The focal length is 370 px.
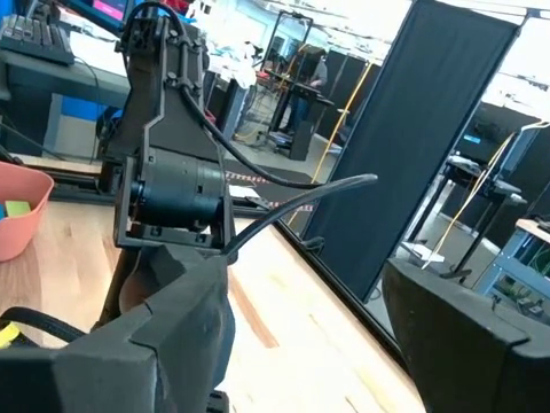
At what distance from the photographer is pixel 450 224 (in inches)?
133.79

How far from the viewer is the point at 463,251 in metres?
3.487

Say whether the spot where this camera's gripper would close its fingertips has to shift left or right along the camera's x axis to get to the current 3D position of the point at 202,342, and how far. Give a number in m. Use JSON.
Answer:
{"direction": "left", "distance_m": 0.027}

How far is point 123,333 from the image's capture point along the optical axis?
6.1 centimetres

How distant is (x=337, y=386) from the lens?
1.664ft

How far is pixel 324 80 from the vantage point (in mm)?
5291

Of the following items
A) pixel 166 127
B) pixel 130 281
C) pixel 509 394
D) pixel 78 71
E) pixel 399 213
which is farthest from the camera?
pixel 399 213

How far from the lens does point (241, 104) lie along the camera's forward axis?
3.015 metres

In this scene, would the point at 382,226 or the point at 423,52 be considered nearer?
the point at 423,52

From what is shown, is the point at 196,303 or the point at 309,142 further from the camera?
the point at 309,142

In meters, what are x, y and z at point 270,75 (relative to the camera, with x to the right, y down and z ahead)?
(-0.057, -1.909, 5.395)

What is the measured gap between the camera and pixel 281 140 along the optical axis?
18.091 feet

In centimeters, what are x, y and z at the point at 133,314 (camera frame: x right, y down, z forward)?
(-2.7, 2.0, 6.9)

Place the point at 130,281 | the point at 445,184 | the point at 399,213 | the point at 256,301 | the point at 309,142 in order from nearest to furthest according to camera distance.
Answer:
the point at 130,281 → the point at 256,301 → the point at 399,213 → the point at 445,184 → the point at 309,142

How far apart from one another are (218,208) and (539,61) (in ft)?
16.720

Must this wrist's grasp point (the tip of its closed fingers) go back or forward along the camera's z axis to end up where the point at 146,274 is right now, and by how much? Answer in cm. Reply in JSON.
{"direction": "forward", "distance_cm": 12.5}

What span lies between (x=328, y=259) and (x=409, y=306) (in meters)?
2.307

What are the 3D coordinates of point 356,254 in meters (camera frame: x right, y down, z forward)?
(0.507, 0.295, 2.288)

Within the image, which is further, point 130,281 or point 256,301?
point 256,301

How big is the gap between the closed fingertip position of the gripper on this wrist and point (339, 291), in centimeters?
64.1

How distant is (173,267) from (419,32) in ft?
6.931

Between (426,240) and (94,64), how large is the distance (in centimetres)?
355.9

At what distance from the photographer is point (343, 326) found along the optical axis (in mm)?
638

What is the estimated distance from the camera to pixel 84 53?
1.131m

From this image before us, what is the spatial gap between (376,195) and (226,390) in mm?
1877

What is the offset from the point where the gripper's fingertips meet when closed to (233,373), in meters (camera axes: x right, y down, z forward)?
(-0.063, 0.190, 0.352)

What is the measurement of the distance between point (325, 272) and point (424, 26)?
170.7 centimetres
